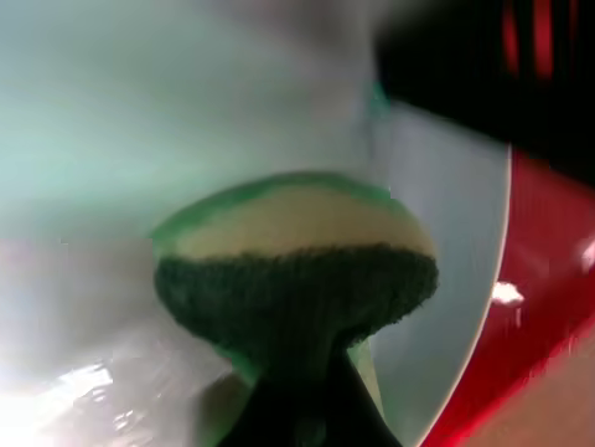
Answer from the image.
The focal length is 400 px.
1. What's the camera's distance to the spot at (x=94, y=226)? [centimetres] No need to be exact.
7
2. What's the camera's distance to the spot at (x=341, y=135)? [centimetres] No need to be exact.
9
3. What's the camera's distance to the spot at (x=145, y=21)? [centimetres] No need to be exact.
7
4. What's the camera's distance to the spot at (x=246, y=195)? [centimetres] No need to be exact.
9
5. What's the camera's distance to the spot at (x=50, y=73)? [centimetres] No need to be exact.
6
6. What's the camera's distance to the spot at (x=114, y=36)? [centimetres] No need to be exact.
6
